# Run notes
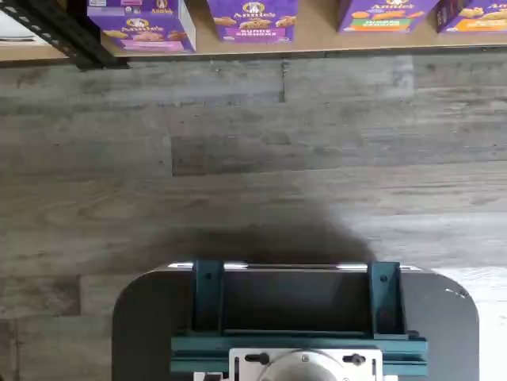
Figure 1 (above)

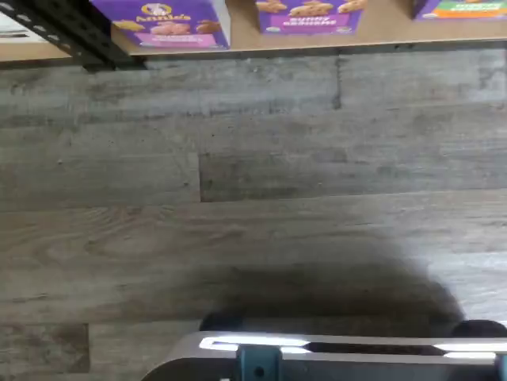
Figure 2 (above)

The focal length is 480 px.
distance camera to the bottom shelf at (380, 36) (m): 0.717
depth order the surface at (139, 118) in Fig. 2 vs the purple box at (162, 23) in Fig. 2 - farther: surface at (139, 118) in Fig. 2
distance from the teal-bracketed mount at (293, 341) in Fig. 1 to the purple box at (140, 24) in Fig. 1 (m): 0.535
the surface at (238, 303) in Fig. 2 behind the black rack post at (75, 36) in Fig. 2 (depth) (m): 0.141
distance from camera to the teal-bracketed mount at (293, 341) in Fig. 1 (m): 0.587
